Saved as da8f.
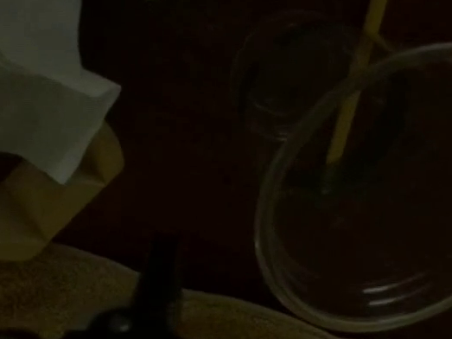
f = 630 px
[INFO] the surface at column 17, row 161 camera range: 25.5 cm
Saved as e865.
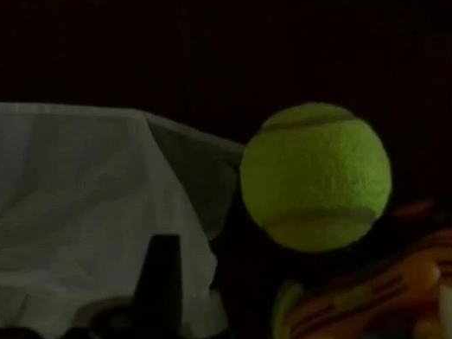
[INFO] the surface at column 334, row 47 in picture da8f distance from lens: 26.6 cm
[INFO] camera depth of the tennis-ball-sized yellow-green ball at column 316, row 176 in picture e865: 25.1 cm
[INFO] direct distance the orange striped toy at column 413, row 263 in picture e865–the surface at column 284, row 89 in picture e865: 10.0 cm
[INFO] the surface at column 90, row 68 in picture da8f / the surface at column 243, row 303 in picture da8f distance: 14.1 cm
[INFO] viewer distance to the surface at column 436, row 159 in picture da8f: 31.2 cm
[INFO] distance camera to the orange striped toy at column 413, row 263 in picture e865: 26.4 cm
